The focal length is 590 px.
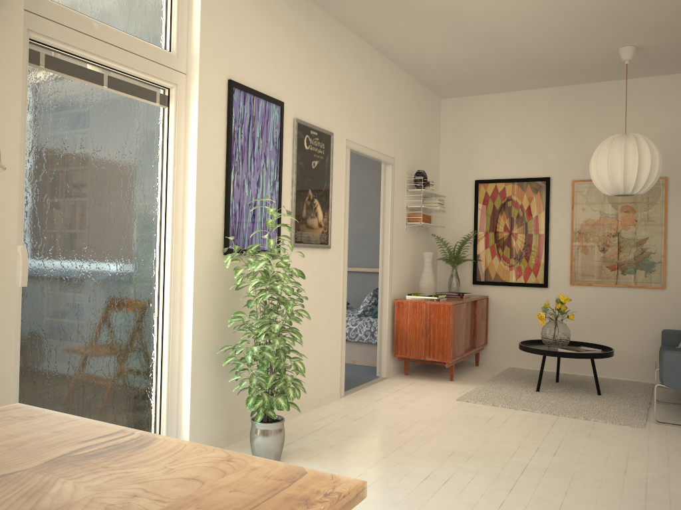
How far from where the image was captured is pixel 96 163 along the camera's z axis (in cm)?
272

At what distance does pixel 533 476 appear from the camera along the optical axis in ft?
9.98

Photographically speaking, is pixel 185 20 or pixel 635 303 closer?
pixel 185 20

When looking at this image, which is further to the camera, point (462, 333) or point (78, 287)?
point (462, 333)

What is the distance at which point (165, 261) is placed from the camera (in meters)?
3.10

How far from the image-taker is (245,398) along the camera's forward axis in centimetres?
354

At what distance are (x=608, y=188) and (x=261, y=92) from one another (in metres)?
2.97

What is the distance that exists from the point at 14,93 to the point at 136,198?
796 mm

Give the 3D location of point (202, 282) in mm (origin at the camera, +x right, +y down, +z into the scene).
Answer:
(-748, 173, 3196)

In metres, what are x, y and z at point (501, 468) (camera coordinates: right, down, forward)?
(0.86, 1.16, 3.15)

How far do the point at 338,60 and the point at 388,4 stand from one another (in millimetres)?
560

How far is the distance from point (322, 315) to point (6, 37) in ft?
8.96

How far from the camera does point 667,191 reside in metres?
5.54

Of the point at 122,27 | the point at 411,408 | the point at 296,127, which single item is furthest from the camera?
the point at 411,408

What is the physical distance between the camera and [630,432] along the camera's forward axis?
387 centimetres

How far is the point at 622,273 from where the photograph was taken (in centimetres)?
570

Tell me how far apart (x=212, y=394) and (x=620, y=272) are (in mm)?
4234

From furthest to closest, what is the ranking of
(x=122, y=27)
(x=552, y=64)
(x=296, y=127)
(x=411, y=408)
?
(x=552, y=64), (x=411, y=408), (x=296, y=127), (x=122, y=27)

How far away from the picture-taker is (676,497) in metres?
2.82

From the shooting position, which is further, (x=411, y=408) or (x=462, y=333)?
(x=462, y=333)

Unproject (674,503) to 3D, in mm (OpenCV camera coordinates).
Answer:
(1551, 1178, 2742)

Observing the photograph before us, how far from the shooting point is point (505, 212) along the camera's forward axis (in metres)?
6.23

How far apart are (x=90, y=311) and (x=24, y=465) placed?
6.08 feet
